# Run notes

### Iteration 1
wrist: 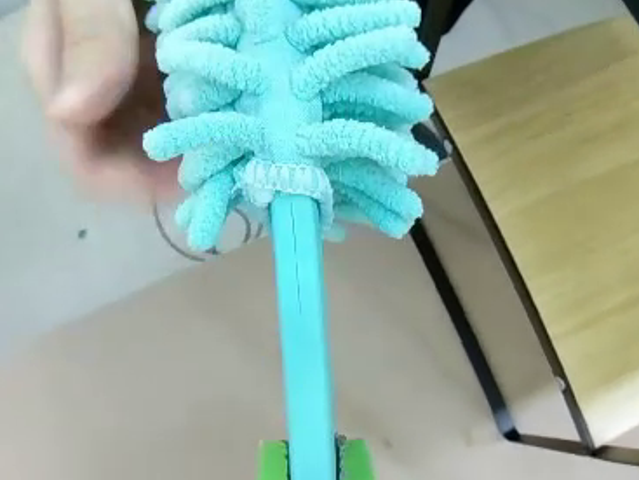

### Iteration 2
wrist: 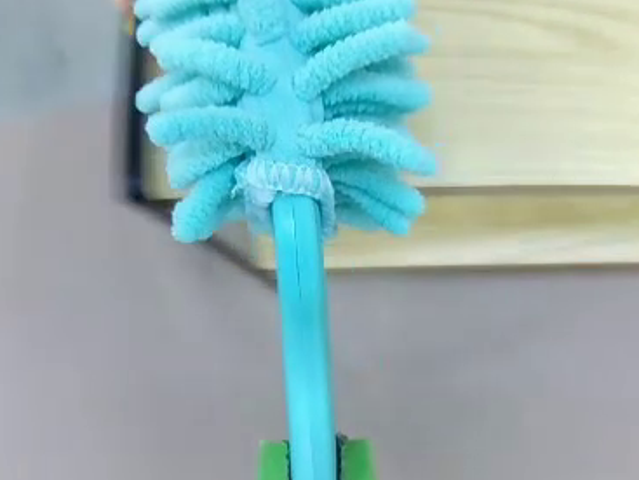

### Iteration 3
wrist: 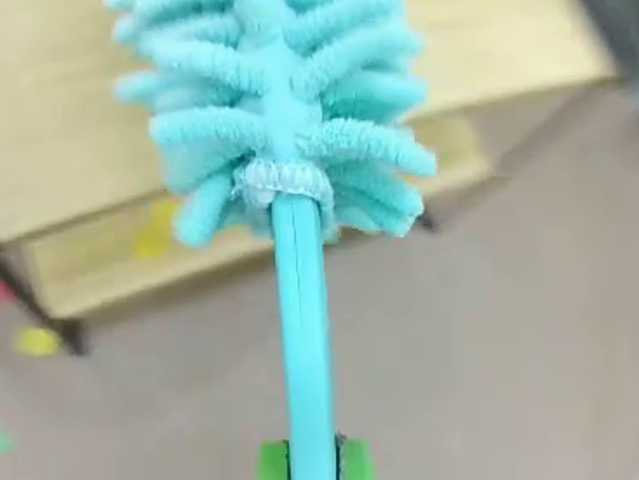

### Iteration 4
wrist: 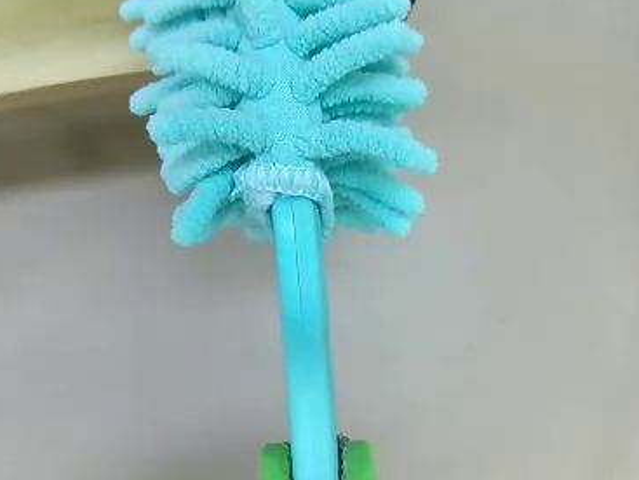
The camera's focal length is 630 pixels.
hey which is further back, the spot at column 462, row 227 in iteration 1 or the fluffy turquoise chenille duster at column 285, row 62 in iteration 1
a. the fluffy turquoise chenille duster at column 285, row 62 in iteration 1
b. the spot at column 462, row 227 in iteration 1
b.
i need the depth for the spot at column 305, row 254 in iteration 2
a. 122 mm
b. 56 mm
a.
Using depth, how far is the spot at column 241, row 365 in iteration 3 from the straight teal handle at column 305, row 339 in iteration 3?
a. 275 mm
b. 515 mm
b.
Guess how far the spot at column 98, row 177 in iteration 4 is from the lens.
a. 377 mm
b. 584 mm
a.
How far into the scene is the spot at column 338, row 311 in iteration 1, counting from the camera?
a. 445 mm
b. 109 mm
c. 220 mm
a.
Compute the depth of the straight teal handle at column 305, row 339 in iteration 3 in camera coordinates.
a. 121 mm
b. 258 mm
a.
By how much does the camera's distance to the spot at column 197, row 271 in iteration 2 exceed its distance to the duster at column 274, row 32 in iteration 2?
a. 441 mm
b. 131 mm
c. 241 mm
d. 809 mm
a.
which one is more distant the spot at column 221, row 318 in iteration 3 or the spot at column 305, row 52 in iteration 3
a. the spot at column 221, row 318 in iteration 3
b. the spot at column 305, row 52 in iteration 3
a.
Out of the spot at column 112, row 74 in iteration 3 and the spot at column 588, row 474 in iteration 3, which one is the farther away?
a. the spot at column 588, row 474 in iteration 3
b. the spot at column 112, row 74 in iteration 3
a.
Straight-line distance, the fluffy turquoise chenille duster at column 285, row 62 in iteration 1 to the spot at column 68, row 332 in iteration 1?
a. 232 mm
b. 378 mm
b.
